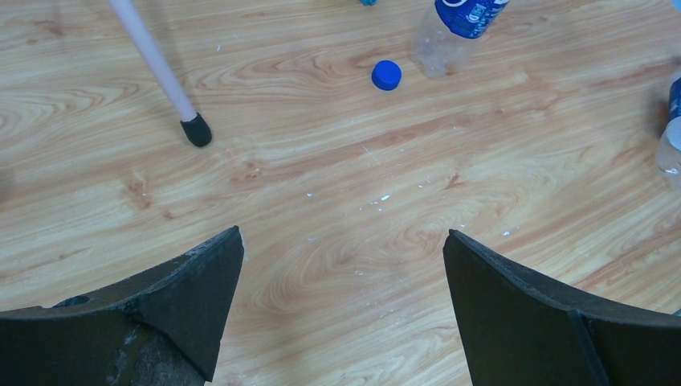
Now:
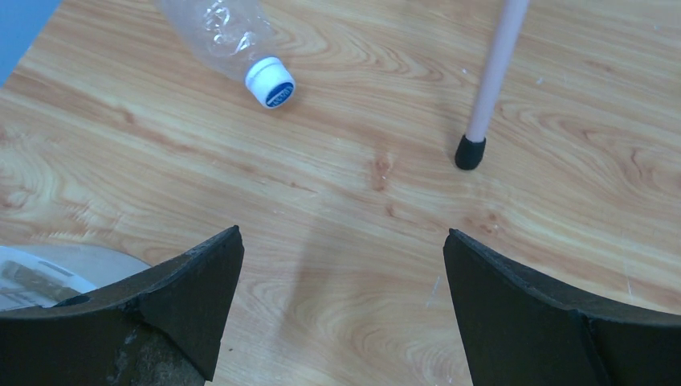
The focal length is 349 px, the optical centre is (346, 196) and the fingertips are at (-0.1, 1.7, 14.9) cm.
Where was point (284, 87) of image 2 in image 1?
out of view
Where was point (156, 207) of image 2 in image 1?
out of view
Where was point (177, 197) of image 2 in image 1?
out of view
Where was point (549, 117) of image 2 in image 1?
[243, 69]
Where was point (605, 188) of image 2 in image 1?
[311, 95]
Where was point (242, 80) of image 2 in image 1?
out of view
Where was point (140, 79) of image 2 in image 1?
out of view
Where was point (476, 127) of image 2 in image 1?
[182, 110]
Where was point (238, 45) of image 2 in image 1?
out of view
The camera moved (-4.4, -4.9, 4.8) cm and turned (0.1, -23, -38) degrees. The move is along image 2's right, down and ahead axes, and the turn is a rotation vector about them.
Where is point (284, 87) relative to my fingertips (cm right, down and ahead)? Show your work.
In image 1: out of view, so can't triangulate
Estimated depth ≈ 24.8 cm
Right of the camera = (x - centre x) * depth / focal length = (284 - 346) * 24.8 / 349 = -4.4 cm
Down from the camera = (y - centre y) * depth / focal length = (87 - 196) * 24.8 / 349 = -7.7 cm
From the fingertips = (right, down, depth) - fingertips = (-4.4, -7.7, 24.8) - (-0.1, 1.7, 14.9) = (-4.3, -9.4, 9.9) cm
Would the fingertips close on that exact spot? no
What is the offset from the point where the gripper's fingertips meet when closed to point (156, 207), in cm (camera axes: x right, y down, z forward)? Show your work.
In image 1: out of view, so can't triangulate
Estimated depth ≈ 26.3 cm
Right of the camera ≈ -14.5 cm
Down from the camera ≈ 0.8 cm
From the fingertips = (right, down, depth) - fingertips = (-14.5, 0.8, 26.3) - (-0.1, 1.7, 14.9) = (-14.4, -0.9, 11.4) cm
Would the fingertips close on that exact spot? no
